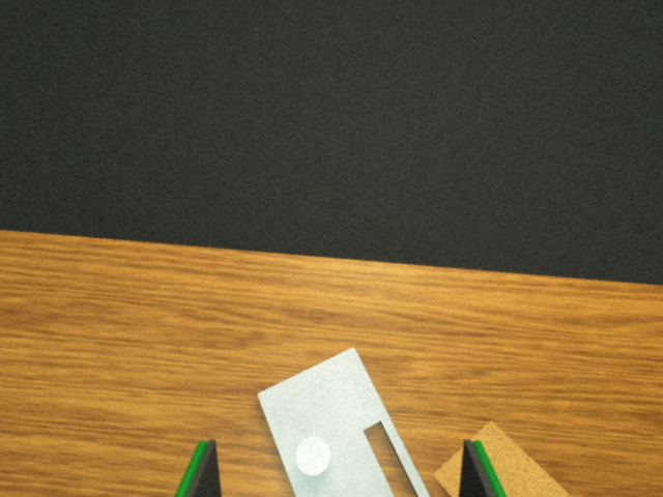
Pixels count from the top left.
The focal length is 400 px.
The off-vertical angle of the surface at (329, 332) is 90°.
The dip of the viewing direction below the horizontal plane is 63°.
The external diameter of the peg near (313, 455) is 3 cm.
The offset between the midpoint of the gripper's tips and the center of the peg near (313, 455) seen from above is 1 cm.
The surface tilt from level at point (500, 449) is 23°.
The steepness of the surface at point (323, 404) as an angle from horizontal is 0°.
